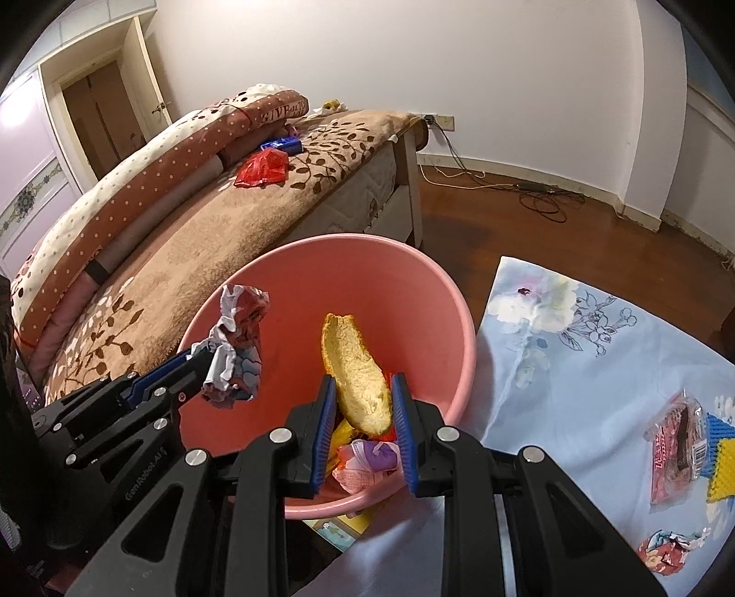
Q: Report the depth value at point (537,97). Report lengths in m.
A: 0.883 metres or so.
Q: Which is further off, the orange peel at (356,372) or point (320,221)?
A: Point (320,221).
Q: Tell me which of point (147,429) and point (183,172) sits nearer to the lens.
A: Point (147,429) is closer to the camera.
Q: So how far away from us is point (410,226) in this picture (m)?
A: That's 0.898 metres.
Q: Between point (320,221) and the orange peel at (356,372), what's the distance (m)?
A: I get 0.395 metres.
